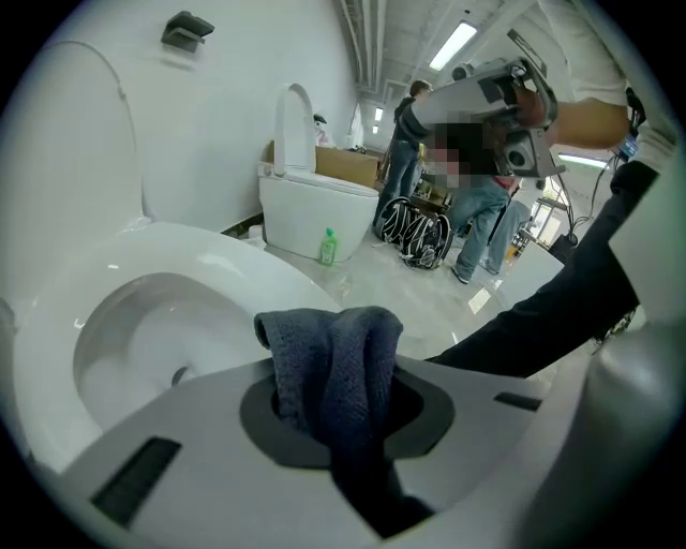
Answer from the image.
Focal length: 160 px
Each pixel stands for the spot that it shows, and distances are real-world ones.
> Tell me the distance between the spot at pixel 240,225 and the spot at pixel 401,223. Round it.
About 1.23m
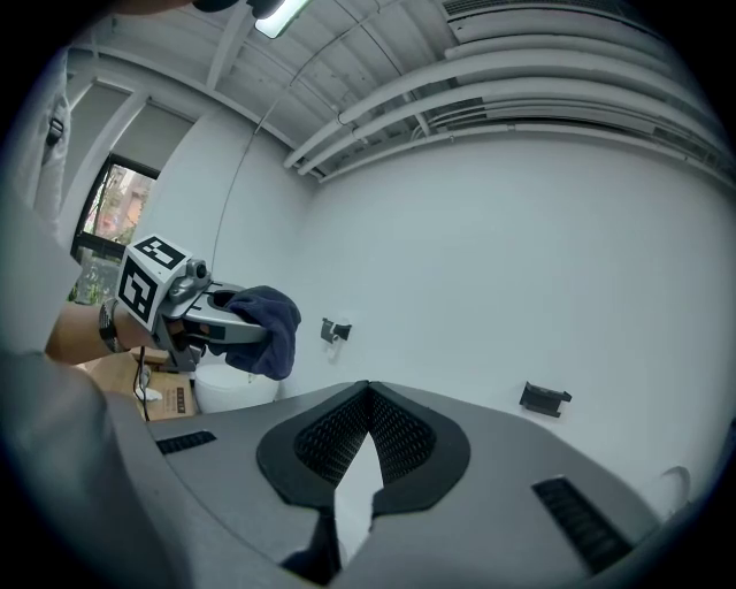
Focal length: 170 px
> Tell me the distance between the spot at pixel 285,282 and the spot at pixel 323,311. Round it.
About 0.79m
